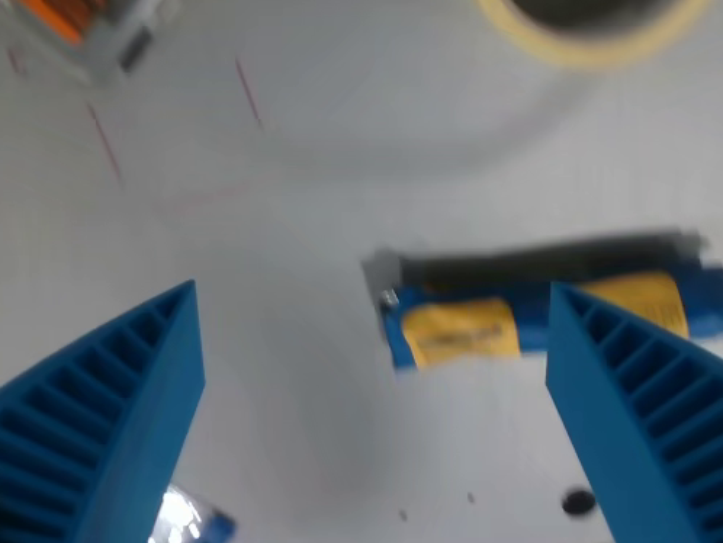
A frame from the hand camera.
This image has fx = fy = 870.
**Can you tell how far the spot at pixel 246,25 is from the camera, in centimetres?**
I'd estimate 36.1 centimetres.

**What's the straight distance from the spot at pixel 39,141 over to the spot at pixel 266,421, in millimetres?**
roughly 166 millimetres

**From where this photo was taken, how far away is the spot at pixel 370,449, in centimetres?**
About 43.8 centimetres.

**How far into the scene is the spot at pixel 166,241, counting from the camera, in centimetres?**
The spot at pixel 166,241 sits about 39.7 centimetres away.

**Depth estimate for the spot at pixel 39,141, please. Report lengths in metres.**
About 0.380 metres from the camera.

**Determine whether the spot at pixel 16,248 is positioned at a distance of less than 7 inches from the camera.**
no

